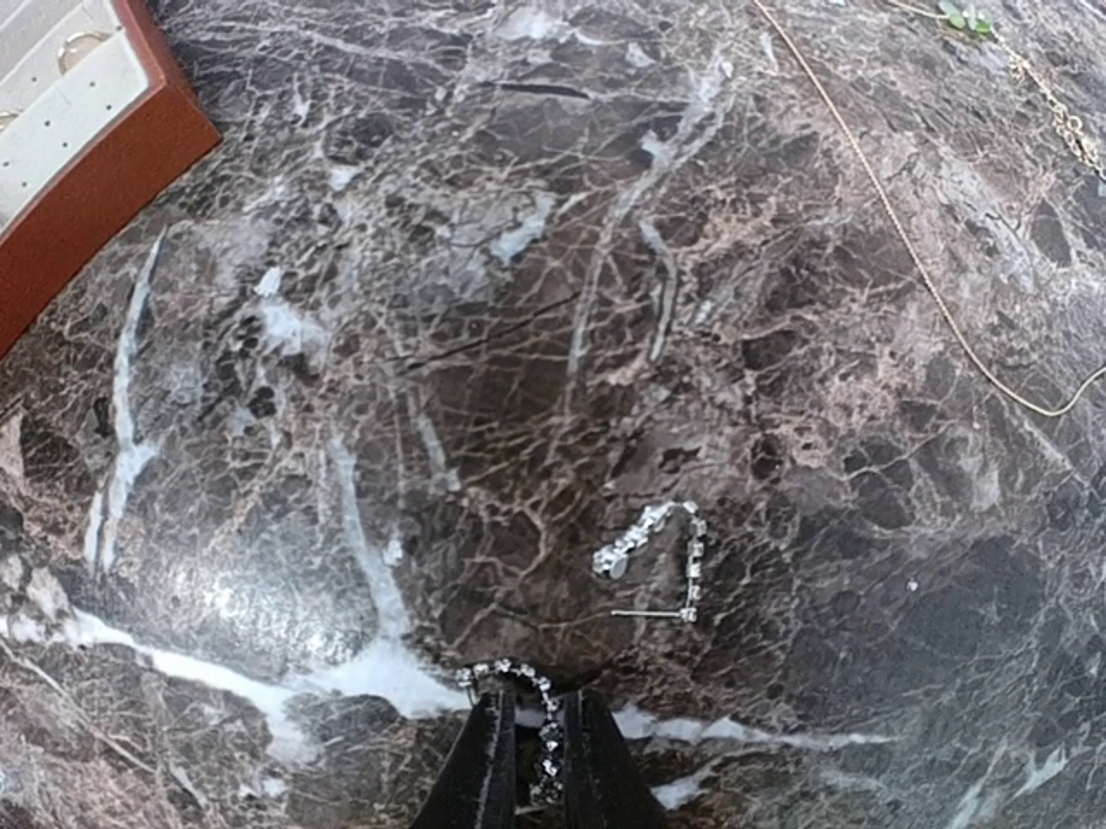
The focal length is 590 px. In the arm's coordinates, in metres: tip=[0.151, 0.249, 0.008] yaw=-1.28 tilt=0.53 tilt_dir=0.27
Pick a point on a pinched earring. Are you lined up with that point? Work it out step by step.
Pinched earring: at (515, 667)
Going straight down, the gripper lands at: (539, 711)
Offset right in the image ≈ -0.005 m
Offset up in the image ≈ 0.009 m
Image right, in the arm's axes = (cos(yaw), sin(yaw)) = (cos(-1.28), sin(-1.28)) = (0.287, -0.958)
Image up, in the arm's axes = (-sin(yaw), cos(yaw)) = (0.958, 0.287)
Move = offset right · image right + offset up · image up = -0.005 · (0.287, -0.958) + 0.009 · (0.958, 0.287) = (0.007, 0.007) m
Goal = tip + move = (0.151, 0.249) + (0.007, 0.007) = (0.158, 0.256) m
Distance to move = √(0.007² + 0.007²) = 0.010 m
Lined up (within 0.02 m)? 0.010 < 0.02, so yes
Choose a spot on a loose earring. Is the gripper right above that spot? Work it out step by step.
Loose earring: at (695, 560)
Going straight down, the gripper lands at: (539, 711)
Offset right in the image ≈ 0.026 m
Offset up in the image ≈ 0.028 m
Image right, in the arm's axes = (cos(yaw), sin(yaw)) = (cos(-1.28), sin(-1.28)) = (0.287, -0.958)
Image up, in the arm's axes = (-sin(yaw), cos(yaw)) = (0.958, 0.287)
Move = offset right · image right + offset up · image up = 0.026 · (0.287, -0.958) + 0.028 · (0.958, 0.287) = (0.034, -0.017) m
Goal = tip + move = (0.151, 0.249) + (0.034, -0.017) = (0.185, 0.232) m
Distance to move = √(0.034² + (-0.017)²) = 0.038 m
Lined up (within 0.02 m)? 0.038 ≥ 0.02, so no
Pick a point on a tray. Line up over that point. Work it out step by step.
Tray: at (123, 164)
Going straight down, the gripper lands at: (539, 711)
Offset right in the image ≈ -0.081 m
Offset up in the image ≈ 0.100 m
Image right, in the arm's axes = (cos(yaw), sin(yaw)) = (cos(-1.28), sin(-1.28)) = (0.287, -0.958)
Image up, in the arm's axes = (-sin(yaw), cos(yaw)) = (0.958, 0.287)
Move = offset right · image right + offset up · image up = -0.081 · (0.287, -0.958) + 0.100 · (0.958, 0.287) = (0.073, 0.106) m
Goal = tip + move = (0.151, 0.249) + (0.073, 0.106) = (0.224, 0.355) m
Distance to move = √(0.073² + 0.106²) = 0.129 m
Already lined up (within 0.02 m)? 0.129 ≥ 0.02, so no
